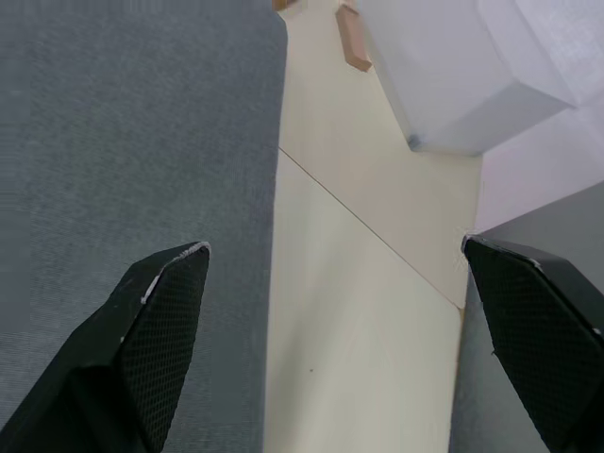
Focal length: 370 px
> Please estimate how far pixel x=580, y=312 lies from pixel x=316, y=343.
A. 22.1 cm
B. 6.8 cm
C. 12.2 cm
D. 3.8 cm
A. 22.1 cm
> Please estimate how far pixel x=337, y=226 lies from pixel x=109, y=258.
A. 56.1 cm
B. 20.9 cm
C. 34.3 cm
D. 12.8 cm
B. 20.9 cm
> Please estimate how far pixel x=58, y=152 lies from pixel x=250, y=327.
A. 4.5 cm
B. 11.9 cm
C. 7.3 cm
B. 11.9 cm
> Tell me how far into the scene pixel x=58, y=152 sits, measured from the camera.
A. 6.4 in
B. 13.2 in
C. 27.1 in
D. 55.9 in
A. 6.4 in
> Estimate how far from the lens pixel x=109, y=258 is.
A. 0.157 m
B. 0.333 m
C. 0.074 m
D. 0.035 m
A. 0.157 m
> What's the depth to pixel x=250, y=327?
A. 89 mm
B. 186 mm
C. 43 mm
B. 186 mm
